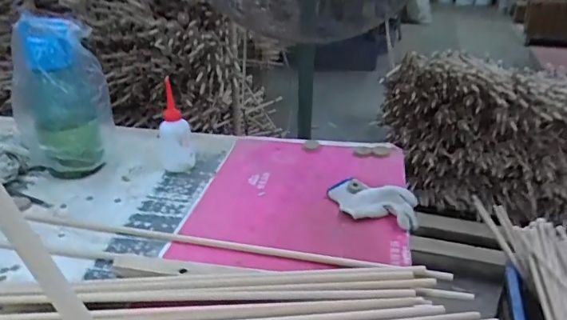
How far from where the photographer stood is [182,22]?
139.2cm

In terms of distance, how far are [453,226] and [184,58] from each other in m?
1.049

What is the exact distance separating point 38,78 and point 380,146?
638mm

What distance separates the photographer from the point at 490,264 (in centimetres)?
143.6

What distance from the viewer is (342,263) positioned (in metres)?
0.622

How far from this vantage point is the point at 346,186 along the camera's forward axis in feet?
2.524

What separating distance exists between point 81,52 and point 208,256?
1.376 feet

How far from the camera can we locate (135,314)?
0.531m

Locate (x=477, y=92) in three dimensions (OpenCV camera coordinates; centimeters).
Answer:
(63.5, -22.1, 147.6)

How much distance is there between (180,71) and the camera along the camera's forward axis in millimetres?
1382

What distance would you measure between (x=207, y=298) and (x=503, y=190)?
138.2 centimetres

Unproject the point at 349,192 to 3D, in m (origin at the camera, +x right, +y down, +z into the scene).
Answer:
(0.111, 0.054, 0.760)

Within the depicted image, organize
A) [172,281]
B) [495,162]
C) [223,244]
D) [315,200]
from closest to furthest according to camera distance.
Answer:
1. [172,281]
2. [223,244]
3. [315,200]
4. [495,162]

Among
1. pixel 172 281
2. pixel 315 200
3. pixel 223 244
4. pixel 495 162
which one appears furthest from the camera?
pixel 495 162

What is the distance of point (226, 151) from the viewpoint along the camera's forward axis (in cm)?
94.3

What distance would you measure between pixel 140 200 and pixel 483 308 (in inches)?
45.16

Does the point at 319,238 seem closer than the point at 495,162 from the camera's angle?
Yes

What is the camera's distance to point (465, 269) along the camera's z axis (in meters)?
1.451

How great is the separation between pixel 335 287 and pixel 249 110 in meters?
1.583

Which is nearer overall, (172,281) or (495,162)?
(172,281)

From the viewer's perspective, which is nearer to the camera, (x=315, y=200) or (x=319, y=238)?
(x=319, y=238)

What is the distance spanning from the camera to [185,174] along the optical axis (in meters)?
0.868

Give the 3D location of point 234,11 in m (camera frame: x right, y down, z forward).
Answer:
(-0.198, -0.598, 1.824)
